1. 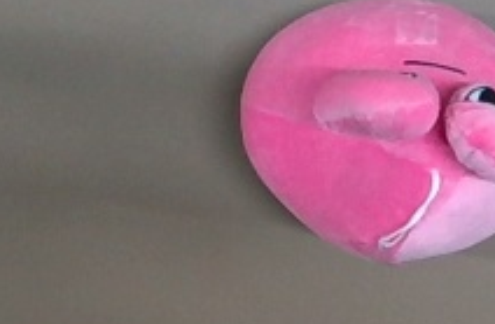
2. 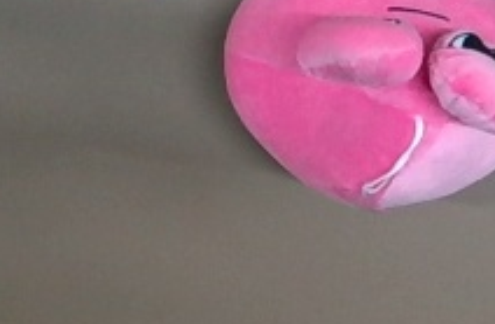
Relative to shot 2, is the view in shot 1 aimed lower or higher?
higher
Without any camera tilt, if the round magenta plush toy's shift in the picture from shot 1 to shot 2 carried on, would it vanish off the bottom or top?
top
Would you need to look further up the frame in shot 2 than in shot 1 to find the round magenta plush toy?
yes
